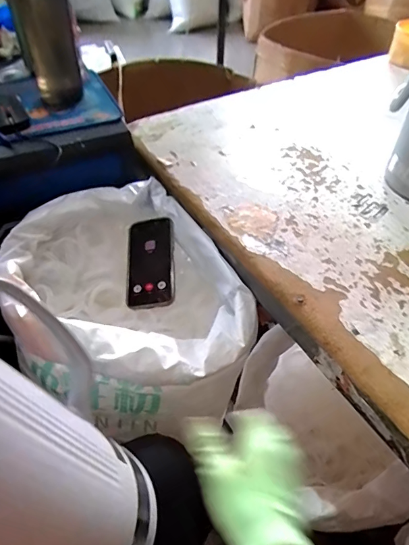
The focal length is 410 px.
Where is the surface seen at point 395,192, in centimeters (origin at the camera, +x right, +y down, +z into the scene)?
(34.0, -14.3, 74.7)

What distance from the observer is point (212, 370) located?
55.5cm

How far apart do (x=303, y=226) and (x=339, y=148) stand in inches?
11.55

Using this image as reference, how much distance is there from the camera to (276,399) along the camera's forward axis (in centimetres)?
86.6

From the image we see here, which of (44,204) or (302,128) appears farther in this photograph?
(302,128)

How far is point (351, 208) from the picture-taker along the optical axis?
70.6 cm

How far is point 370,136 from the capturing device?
92.8 centimetres

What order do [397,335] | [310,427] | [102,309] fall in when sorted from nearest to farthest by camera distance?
[397,335], [102,309], [310,427]

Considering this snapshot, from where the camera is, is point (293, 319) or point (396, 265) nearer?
point (293, 319)

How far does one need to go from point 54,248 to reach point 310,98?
733 millimetres

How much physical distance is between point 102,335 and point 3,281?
0.877 ft

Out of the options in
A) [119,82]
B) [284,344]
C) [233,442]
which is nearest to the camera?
[233,442]

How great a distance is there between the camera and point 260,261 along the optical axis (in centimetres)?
61.1

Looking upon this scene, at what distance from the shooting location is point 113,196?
29.26 inches

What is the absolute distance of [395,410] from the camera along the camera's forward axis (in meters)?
0.453

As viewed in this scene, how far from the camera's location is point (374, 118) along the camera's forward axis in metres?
1.024

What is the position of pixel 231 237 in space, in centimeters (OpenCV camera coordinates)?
(4.2, -5.4, 63.6)

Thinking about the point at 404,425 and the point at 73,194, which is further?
the point at 73,194

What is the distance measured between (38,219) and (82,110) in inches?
9.10

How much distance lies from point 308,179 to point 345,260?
22.0cm

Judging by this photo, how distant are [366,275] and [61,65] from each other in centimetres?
65.9

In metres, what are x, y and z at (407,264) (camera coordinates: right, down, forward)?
(0.295, -0.012, 0.611)

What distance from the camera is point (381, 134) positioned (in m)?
0.953
